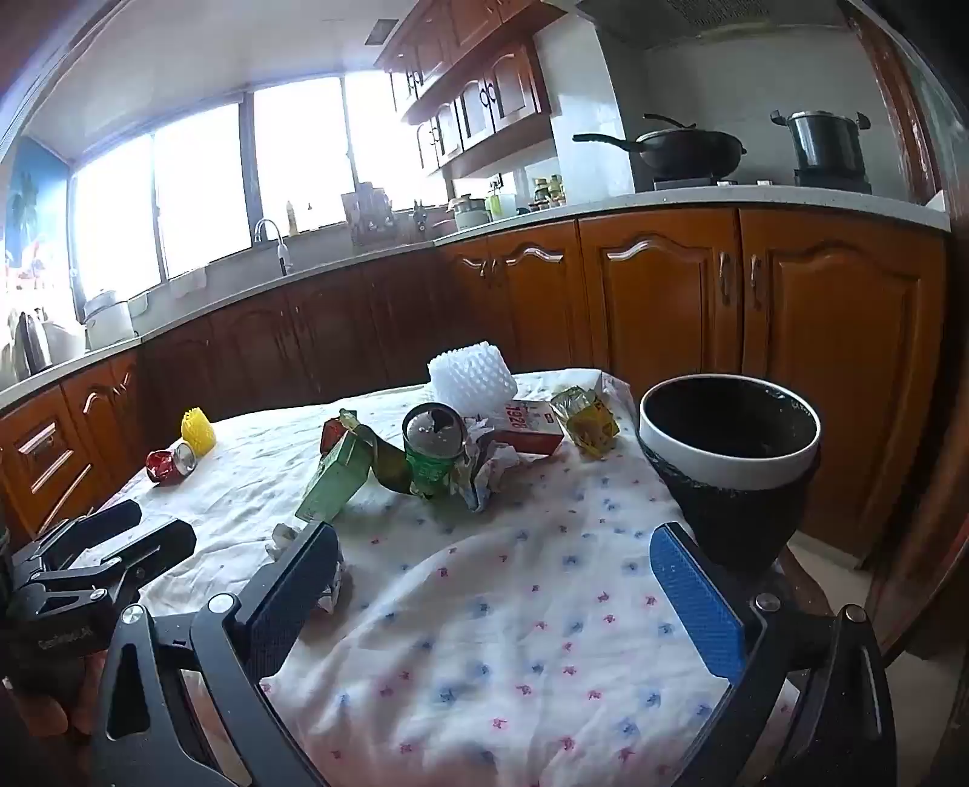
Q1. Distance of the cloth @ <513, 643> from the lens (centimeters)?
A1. I'd estimate 18.1 centimeters.

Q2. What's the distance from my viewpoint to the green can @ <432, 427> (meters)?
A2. Approximately 0.284 meters.

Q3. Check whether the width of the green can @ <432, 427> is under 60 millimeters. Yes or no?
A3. yes

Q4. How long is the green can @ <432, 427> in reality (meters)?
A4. It's 0.073 meters long.

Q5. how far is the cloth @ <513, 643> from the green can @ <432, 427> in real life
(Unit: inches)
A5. I'd say 6.6 inches.

